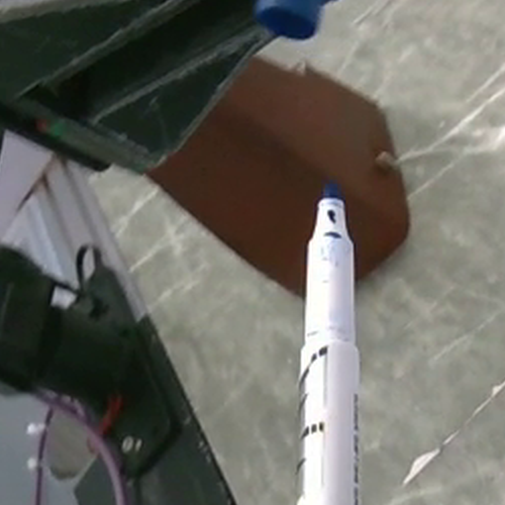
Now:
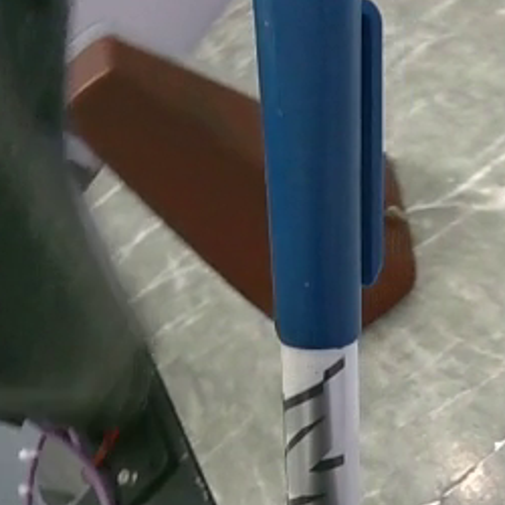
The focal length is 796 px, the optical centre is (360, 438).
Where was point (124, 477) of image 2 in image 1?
[128, 445]
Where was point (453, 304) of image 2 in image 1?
[448, 250]
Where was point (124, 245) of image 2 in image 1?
[122, 215]
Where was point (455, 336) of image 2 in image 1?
[451, 282]
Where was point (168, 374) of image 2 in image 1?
[169, 340]
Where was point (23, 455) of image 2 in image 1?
[31, 430]
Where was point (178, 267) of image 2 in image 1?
[176, 233]
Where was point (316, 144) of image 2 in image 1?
moved
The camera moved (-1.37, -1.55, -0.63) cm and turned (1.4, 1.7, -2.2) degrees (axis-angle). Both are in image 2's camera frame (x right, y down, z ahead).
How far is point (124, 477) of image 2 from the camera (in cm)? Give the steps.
Same point in image 1: (128, 445)
Lens distortion: small
Corrected for the turn = (128, 445) rotated by (-1.4, -1.7, 2.2) degrees = (102, 455)
Disparity in x = 102 - 124 = -22 px
Pixels from centre = 102 - 360 = -258 px
Depth = (focal length × move right - pixels from centre × move ahead) / disparity = (796 × (-1.37) - (-258) × (-0.63)) / (-22) = (-1090.52 - 162.54) / (-22) = -1253.06 / (-22) = 57.0 cm
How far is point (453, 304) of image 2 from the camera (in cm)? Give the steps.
Same point in image 1: (448, 250)
Lens distortion: small
Corrected for the turn = (448, 250) rotated by (-1.4, -1.7, 2.2) degrees = (430, 274)
Disparity in y = 274 - 304 = -30 px
Pixels from centre = 274 - 438 = -164 px
Depth = (focal length × move down - pixels from centre × move ahead) / disparity = (796 × (-1.55) - (-164) × (-0.63)) / (-30) = (-1233.8 - 103.32) / (-30) = -1337.12 / (-30) = 44.6 cm
